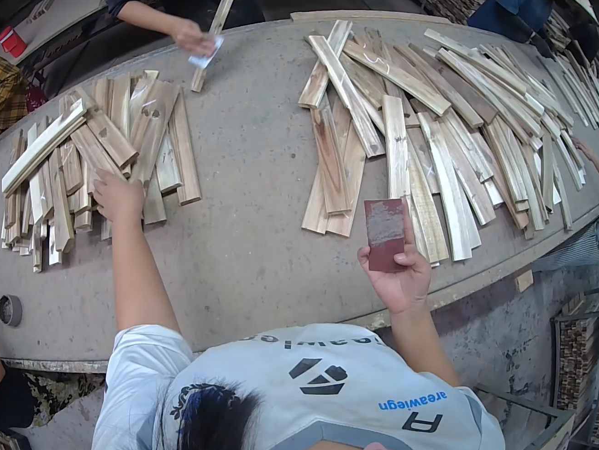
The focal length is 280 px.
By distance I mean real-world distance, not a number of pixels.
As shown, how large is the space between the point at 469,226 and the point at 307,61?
63.8 cm

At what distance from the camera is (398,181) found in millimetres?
587

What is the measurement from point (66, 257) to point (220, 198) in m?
0.45

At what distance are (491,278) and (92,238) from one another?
40.46 inches

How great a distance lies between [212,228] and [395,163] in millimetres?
426

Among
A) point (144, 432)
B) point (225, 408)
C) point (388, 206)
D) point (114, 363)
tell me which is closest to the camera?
point (144, 432)

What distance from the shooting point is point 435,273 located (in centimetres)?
58.4

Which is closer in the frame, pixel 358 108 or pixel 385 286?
pixel 385 286

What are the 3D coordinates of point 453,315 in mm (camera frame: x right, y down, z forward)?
(920, 507, 1400)

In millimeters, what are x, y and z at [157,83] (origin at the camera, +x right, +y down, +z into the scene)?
(-366, -389, 613)

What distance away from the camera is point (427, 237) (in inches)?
22.34

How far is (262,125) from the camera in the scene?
0.66 m

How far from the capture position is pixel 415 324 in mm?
373

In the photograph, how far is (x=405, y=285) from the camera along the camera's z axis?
0.38 metres

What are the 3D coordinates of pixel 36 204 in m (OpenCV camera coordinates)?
(-0.659, -0.062, 0.475)

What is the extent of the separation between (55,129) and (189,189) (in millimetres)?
393

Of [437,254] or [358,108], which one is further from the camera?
[358,108]

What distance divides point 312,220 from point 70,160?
22.99 inches

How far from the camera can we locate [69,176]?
0.47m

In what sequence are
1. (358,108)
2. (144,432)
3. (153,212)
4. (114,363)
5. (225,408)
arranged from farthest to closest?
(358,108) > (153,212) > (114,363) > (225,408) > (144,432)

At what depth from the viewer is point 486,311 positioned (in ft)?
4.77

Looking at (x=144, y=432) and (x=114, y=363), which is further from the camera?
(x=114, y=363)

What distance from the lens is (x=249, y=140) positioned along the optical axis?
0.65m
